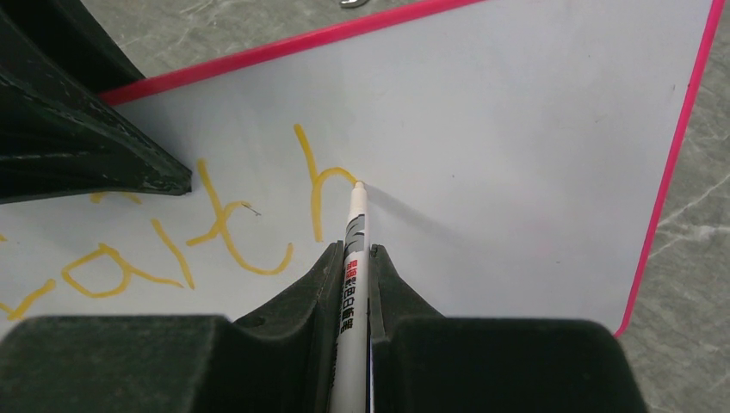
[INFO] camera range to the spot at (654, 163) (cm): 21.2
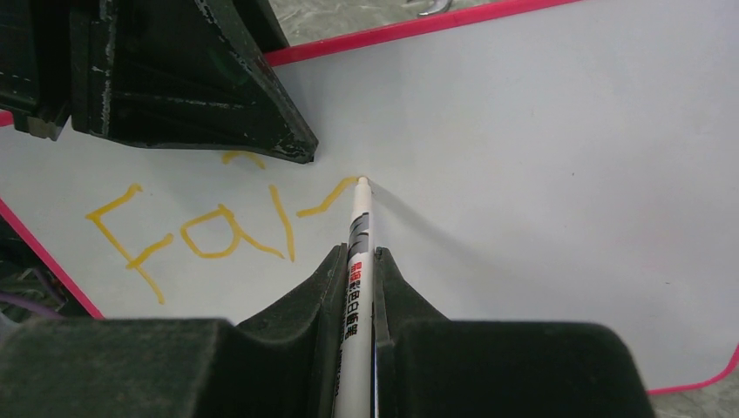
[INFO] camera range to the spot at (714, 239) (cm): 20.7
